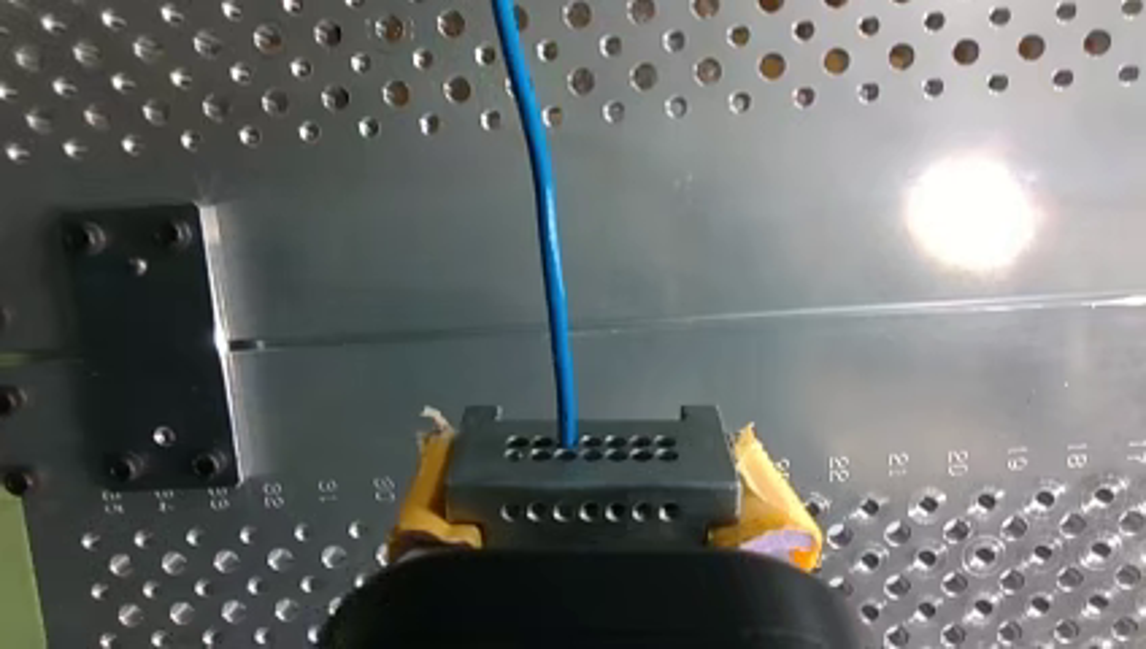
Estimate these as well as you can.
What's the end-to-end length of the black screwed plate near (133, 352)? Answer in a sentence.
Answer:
Based on the photo, the length of the black screwed plate near (133, 352) is estimated at 0.096 m.
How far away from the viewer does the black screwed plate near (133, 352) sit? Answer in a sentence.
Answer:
The black screwed plate near (133, 352) appears at a camera distance of 0.282 m.
